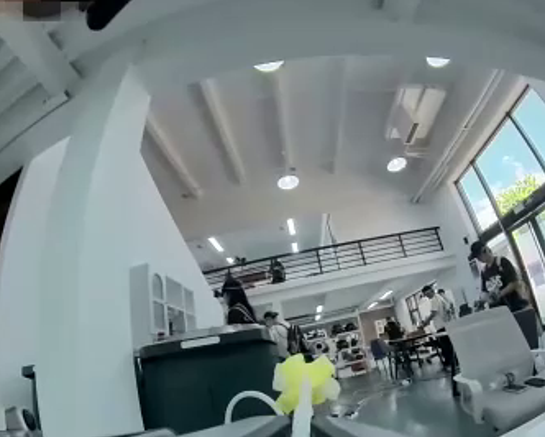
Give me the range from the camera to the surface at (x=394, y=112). It's about 192.2in away.
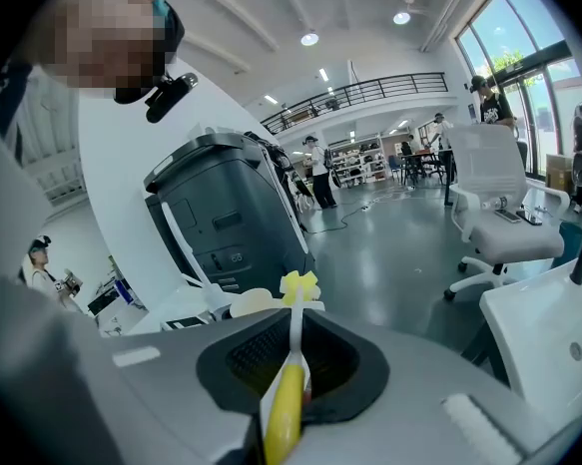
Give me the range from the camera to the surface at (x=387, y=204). It's about 89.0in away.
